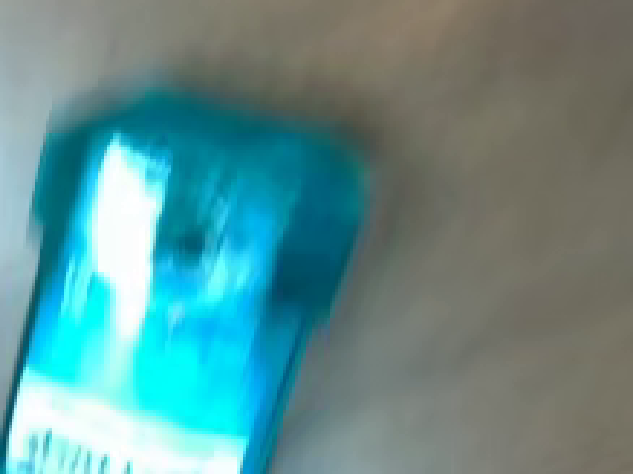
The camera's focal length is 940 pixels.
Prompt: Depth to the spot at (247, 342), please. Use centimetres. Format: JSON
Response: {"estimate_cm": 21.5}

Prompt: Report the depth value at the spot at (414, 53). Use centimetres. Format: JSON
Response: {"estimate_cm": 22.9}

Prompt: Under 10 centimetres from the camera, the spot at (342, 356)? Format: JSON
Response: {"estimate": false}

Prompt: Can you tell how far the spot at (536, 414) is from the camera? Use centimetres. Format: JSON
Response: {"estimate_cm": 25.2}

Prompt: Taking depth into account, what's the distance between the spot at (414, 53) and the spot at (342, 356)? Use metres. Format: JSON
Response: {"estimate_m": 0.083}

